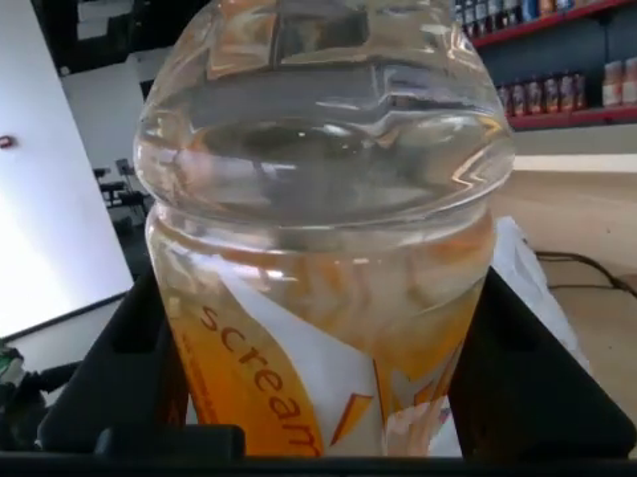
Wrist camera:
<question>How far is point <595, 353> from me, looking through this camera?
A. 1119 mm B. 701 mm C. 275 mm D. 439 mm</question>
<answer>D.</answer>
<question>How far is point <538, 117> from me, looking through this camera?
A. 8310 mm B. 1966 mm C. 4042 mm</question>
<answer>B.</answer>
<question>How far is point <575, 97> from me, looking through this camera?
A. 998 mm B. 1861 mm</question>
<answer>B.</answer>
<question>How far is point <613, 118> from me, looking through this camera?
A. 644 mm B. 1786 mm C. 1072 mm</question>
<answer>B.</answer>
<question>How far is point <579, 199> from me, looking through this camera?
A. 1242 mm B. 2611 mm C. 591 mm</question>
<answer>C.</answer>
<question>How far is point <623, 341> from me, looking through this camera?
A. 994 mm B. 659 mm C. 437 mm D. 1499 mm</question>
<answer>C.</answer>
